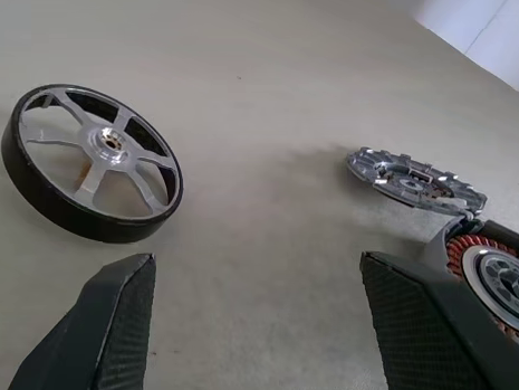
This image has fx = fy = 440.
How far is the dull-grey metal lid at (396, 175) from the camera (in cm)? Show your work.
Real size ≈ 9.1 cm
Opposite edges: (347, 156), (481, 209)
Size in pixels = √((481 − 347)² + (209 − 156)²) = 144 px
Distance = focal length × real size / size in pixels = 440 × 9.1 / 144 = 27.8 cm
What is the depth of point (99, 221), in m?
0.184
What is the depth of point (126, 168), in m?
0.206
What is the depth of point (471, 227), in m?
0.263
